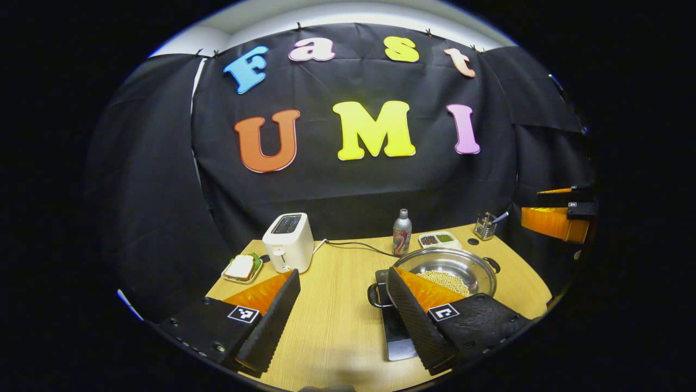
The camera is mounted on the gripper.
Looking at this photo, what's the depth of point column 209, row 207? about 0.678 m
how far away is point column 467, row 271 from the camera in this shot about 0.347 m
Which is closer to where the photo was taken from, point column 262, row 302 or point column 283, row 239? point column 262, row 302
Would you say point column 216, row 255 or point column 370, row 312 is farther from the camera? point column 216, row 255
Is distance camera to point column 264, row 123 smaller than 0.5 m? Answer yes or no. no
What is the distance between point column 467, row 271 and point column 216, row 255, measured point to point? about 1.071 m
